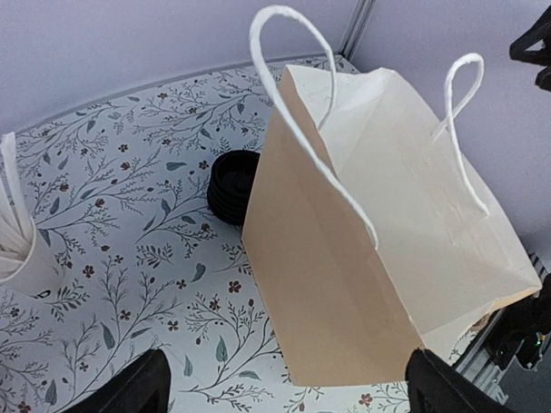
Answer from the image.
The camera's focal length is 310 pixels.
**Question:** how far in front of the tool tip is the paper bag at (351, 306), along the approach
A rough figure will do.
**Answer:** 8 centimetres.

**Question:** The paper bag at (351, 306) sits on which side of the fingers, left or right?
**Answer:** Right.

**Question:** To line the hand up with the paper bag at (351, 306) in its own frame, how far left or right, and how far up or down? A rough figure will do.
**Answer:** Right: 4 centimetres and down: 5 centimetres.

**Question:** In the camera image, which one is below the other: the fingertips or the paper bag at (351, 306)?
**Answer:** The fingertips.

